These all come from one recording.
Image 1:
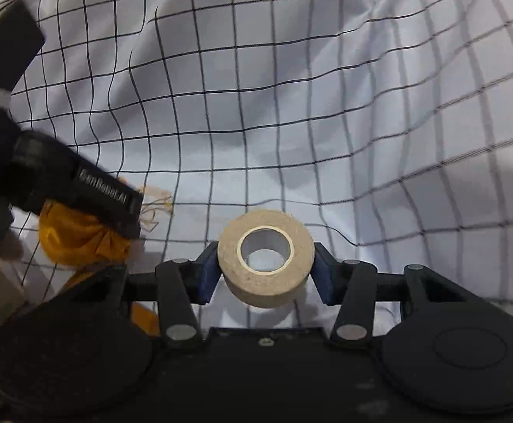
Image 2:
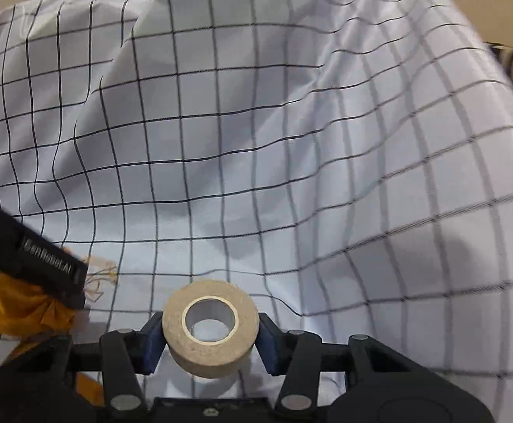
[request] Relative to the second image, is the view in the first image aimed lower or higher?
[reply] Lower
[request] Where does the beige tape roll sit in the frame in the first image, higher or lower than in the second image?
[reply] Higher
